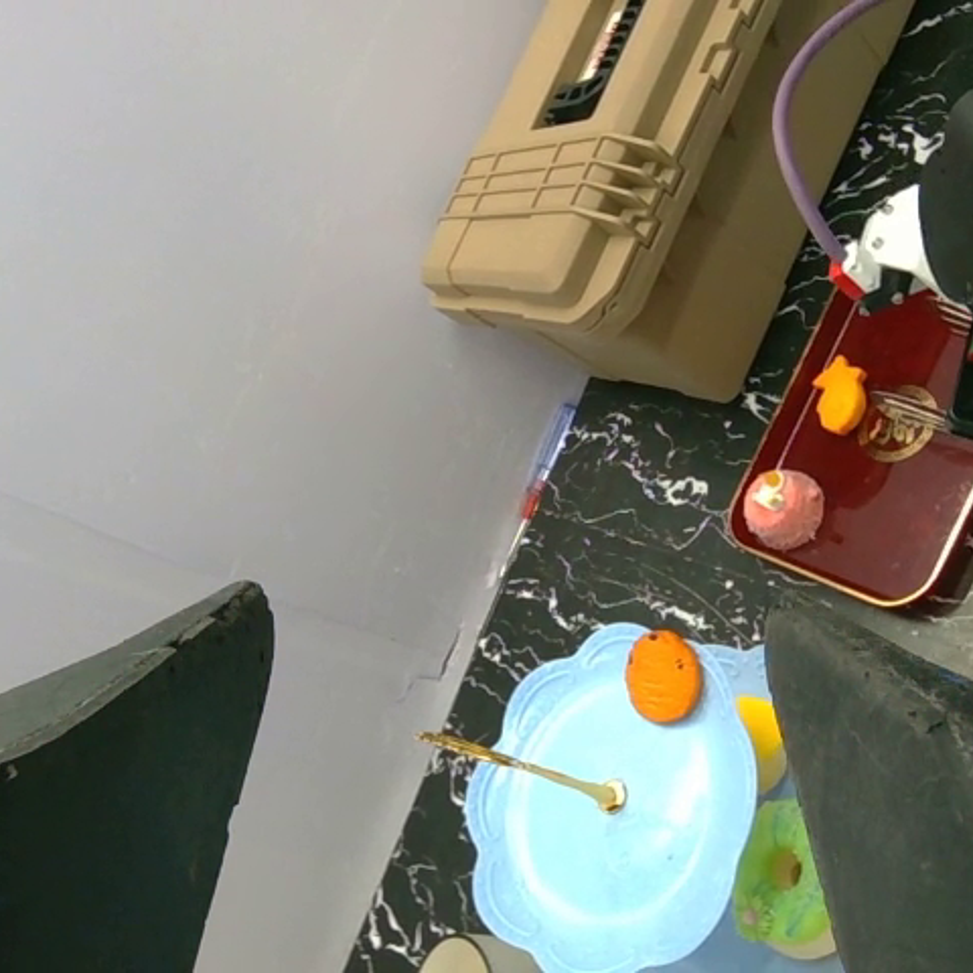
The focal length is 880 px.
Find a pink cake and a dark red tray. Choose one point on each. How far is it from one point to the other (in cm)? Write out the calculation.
Pink cake: pixel (781, 501), depth ≈ 59.0 cm
Dark red tray: pixel (901, 477), depth ≈ 57.2 cm
Difference across the image ≈ 7.5 cm
Depth difference = 59.0 - 57.2 = 1.8 cm
Total distance = sqrt(difference across the image^2 + depth difference^2) = sqrt(7.5^2 + 1.8^2) = 7.7 cm
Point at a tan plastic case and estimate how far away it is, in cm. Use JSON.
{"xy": [619, 234], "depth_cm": 57.6}
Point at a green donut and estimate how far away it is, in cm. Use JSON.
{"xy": [781, 913], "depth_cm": 39.1}
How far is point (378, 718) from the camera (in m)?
0.827
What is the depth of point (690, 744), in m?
0.382
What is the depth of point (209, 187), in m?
0.680
